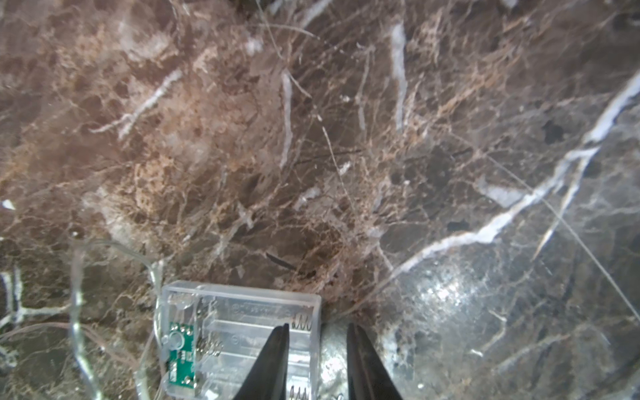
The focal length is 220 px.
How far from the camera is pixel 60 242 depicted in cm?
12.9

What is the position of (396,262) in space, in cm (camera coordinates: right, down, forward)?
(3.6, 2.4, 10.3)

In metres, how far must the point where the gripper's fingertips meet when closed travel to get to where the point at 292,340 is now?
0.021

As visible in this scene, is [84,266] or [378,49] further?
[84,266]

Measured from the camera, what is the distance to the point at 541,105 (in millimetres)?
92

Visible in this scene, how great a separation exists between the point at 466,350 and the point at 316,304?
0.228ft

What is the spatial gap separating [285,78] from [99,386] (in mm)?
192

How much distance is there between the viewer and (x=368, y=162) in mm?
103

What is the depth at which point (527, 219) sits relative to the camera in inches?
3.71

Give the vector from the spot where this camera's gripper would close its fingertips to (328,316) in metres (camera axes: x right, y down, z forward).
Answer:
(0.005, -0.001, 0.013)

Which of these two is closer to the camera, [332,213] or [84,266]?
[332,213]

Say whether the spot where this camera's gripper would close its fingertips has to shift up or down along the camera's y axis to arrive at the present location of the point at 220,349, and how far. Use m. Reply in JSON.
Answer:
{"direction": "down", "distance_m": 0.018}

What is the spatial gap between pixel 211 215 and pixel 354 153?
0.077 meters

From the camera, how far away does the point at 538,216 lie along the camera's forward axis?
0.307ft

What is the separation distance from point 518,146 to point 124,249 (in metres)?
0.197

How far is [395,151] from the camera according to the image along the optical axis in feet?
0.330

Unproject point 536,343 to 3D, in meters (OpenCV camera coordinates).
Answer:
(0.094, 0.055, 0.096)

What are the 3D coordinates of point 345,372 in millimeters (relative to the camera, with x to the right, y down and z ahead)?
(14, 75, 108)

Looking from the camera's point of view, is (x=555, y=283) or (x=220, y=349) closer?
(x=555, y=283)

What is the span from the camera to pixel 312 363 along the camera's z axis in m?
0.107

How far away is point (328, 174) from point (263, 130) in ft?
0.122

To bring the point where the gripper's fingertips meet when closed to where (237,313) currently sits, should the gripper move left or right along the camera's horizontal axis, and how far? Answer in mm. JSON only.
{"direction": "left", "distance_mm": 41}

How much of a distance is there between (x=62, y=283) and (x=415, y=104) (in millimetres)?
211

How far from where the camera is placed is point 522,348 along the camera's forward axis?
0.097 meters

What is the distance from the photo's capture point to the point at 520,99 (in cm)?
9.3
